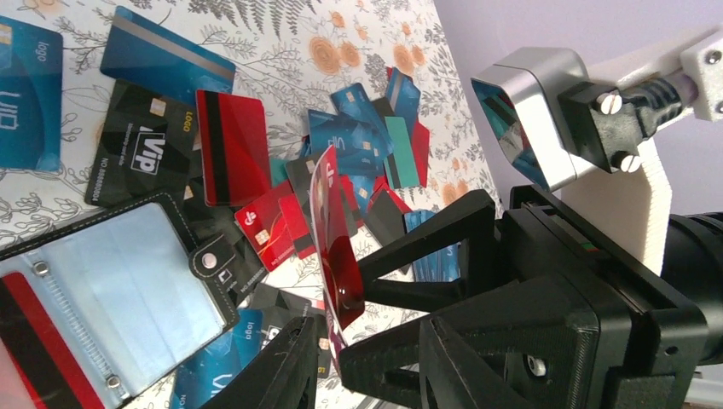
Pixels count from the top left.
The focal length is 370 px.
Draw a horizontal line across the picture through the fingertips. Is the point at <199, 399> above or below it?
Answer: Below
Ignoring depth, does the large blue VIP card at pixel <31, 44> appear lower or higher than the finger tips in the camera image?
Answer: Higher
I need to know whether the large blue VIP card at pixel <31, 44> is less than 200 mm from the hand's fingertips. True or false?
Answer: False
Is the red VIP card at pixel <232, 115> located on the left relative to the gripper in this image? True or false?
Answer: True
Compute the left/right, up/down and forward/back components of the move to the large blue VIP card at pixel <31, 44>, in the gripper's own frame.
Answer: Left by 192 mm, then up by 65 mm, then forward by 151 mm
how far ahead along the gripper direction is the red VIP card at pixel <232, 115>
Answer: Around 214 mm
